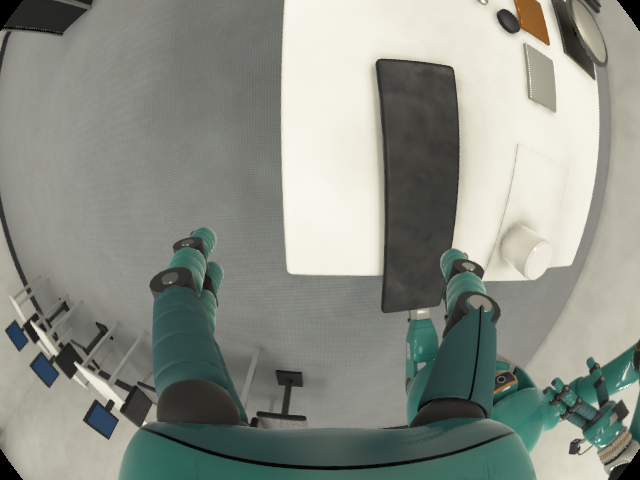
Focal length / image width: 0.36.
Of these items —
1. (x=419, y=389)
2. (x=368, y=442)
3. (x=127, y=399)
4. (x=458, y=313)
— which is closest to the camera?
(x=368, y=442)

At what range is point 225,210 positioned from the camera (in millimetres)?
1146

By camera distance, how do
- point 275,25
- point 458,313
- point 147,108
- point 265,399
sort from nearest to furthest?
point 458,313, point 275,25, point 147,108, point 265,399

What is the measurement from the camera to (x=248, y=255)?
125.0 centimetres

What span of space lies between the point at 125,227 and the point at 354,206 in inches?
64.72

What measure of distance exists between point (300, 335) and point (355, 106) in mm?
1482

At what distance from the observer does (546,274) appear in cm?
126.8

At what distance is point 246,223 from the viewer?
1.173m

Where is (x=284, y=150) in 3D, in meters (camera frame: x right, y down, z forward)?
(-0.055, -0.137, 0.333)

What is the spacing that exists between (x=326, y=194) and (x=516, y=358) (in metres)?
3.047

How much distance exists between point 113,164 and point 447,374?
1.782m

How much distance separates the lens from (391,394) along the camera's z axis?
185.3cm

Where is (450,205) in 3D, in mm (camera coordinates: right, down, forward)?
(215, -57, 334)

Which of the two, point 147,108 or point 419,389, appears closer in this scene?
point 419,389

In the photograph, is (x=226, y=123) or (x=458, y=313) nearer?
(x=458, y=313)

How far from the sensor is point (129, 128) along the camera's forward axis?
0.938 meters

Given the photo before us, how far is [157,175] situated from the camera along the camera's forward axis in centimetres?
106.4

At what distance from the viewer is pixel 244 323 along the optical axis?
57.94 inches

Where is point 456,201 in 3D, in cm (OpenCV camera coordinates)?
(22.6, -6.4, 33.2)

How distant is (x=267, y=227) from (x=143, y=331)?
68.46 inches

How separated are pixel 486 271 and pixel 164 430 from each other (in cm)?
54.4

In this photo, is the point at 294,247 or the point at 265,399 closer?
the point at 294,247

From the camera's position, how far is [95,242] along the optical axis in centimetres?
126.7
